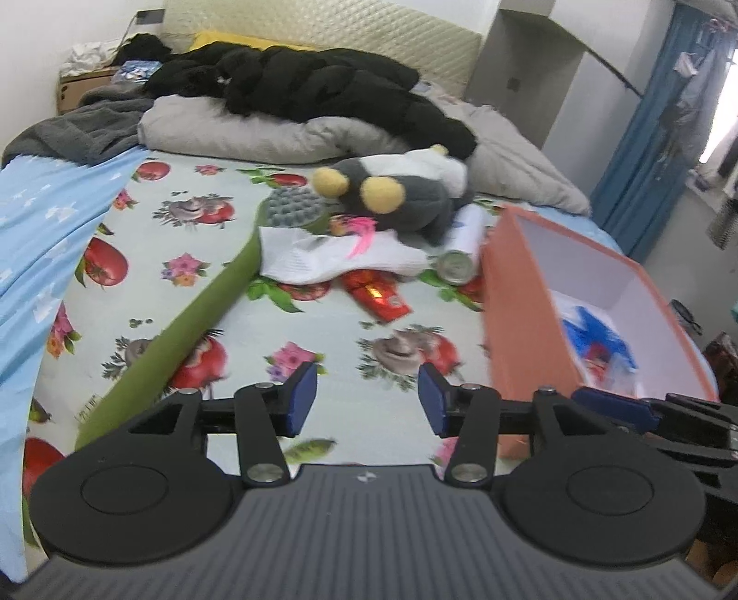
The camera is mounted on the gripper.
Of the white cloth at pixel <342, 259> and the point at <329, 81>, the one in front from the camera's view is the white cloth at pixel <342, 259>.
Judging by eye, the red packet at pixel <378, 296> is 43.0cm from the camera.
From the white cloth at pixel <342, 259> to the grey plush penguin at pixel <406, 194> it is 12.9cm.
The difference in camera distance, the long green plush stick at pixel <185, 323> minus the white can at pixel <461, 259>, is -18.3cm.
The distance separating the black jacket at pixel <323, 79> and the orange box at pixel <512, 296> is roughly 60.8cm.
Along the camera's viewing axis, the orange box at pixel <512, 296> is 38.8cm out.
